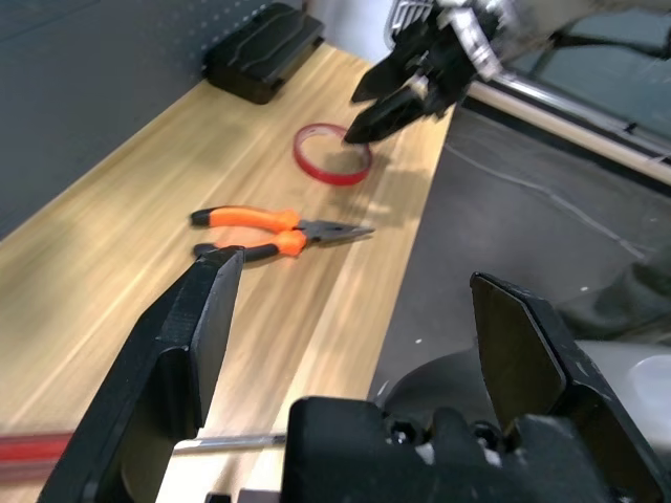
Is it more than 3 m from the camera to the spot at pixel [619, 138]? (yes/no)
no
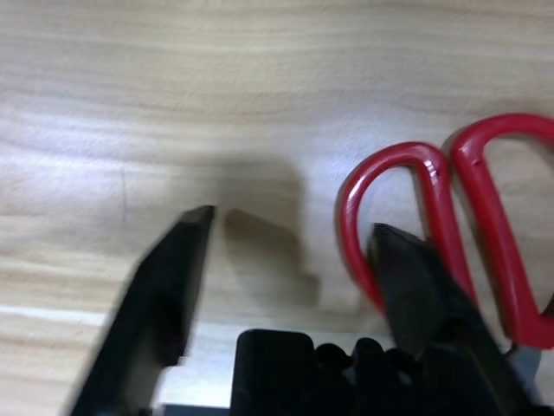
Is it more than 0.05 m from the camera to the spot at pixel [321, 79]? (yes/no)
yes
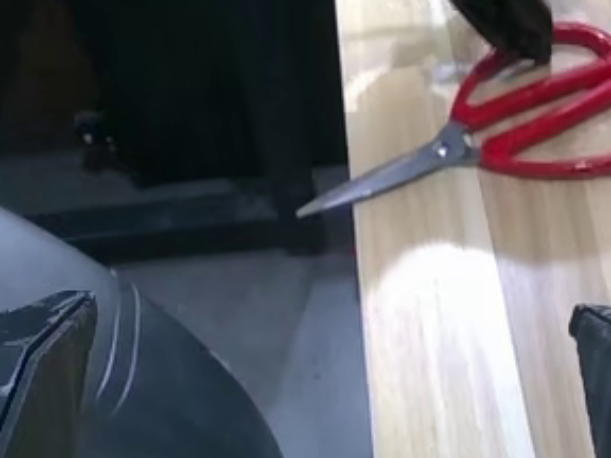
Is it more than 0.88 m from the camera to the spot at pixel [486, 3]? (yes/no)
no
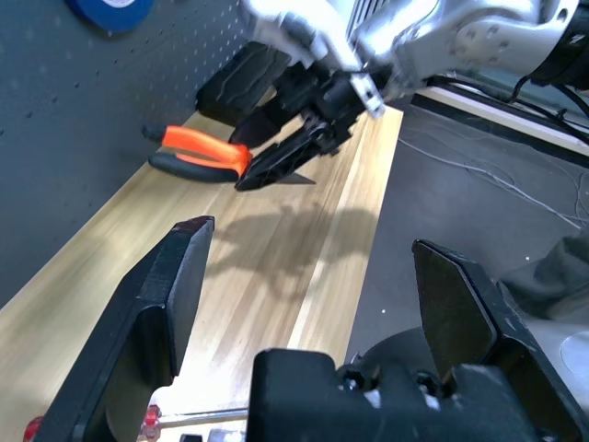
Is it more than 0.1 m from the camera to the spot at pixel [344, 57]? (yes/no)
yes
